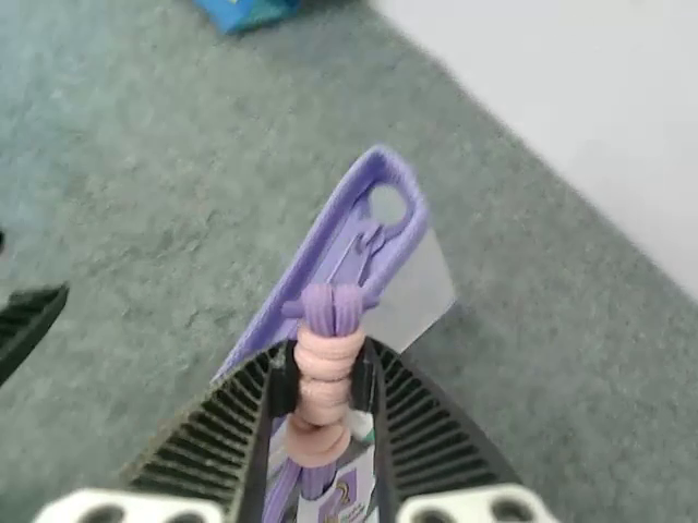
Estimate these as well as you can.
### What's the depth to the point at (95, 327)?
Estimated at 12.7 inches.

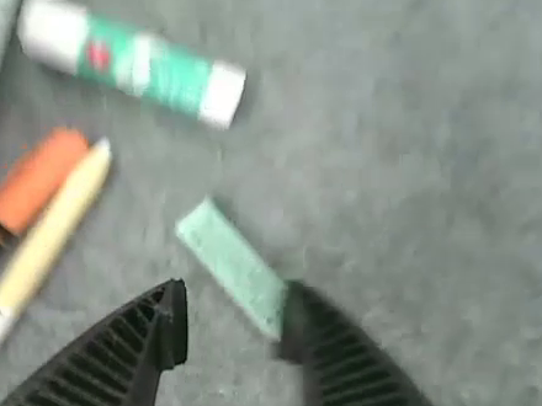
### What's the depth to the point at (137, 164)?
Estimated at 8.4 inches.

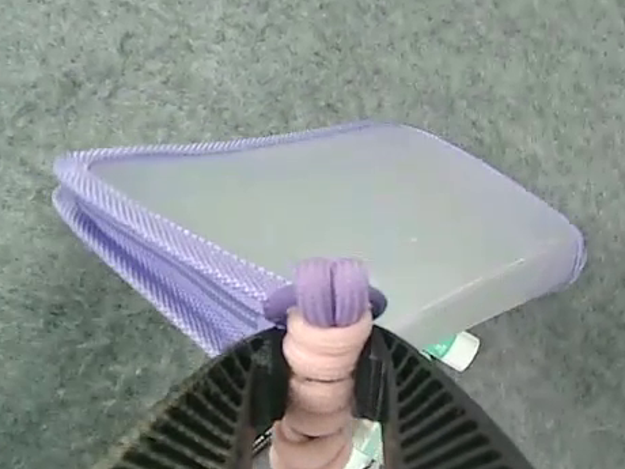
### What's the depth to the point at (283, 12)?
Estimated at 14.0 inches.

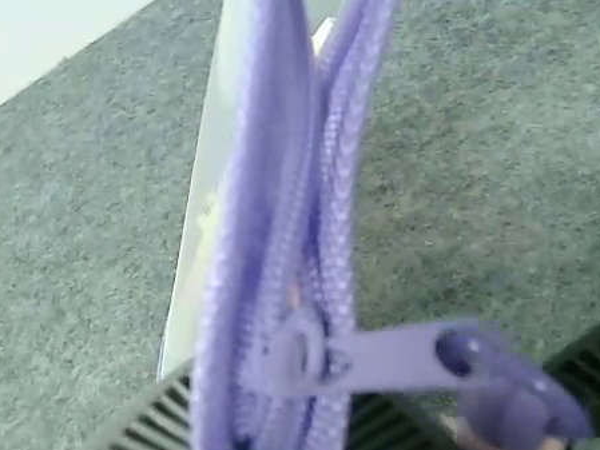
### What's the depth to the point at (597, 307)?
Estimated at 8.8 inches.

